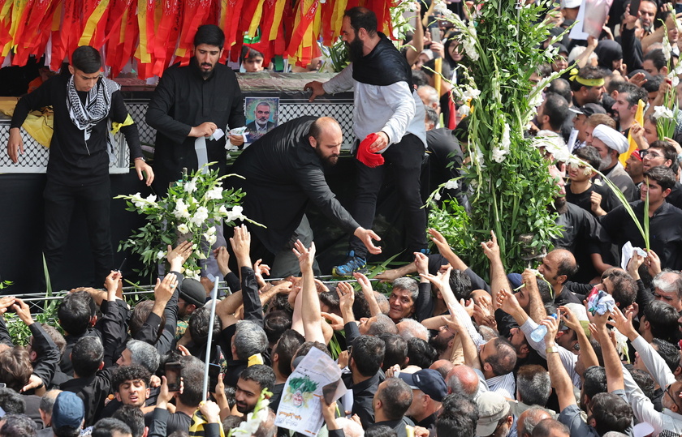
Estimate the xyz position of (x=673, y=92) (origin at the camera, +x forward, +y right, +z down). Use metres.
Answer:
(21.66, 3.17, -1.21)

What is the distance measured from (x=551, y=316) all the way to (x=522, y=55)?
369 cm

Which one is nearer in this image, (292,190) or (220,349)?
(220,349)

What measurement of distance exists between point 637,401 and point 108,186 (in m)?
5.20

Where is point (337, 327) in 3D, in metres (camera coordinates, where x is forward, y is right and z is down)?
(15.67, -0.03, 0.75)

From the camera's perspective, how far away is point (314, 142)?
672 inches

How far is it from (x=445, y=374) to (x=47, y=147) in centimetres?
449

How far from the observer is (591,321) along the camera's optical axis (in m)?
14.2

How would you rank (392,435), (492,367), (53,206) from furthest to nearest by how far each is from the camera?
(53,206)
(492,367)
(392,435)

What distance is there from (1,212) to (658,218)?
5.21 meters

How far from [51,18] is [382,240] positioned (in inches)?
134

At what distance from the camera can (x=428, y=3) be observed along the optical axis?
95.5 feet

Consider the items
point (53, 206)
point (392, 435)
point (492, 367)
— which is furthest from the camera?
point (53, 206)

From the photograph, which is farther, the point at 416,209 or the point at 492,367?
the point at 416,209

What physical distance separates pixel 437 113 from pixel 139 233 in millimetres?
5454

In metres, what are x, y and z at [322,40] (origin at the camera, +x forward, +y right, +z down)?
(20.58, -0.17, -1.61)

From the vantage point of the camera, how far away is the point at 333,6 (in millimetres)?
18812

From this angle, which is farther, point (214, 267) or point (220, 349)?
point (214, 267)

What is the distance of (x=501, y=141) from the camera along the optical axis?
17.5 m

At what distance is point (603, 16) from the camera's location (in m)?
25.3

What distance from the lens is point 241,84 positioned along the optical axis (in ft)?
63.2

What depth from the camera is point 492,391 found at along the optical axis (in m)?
13.7

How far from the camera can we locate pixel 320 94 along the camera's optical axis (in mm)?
18953
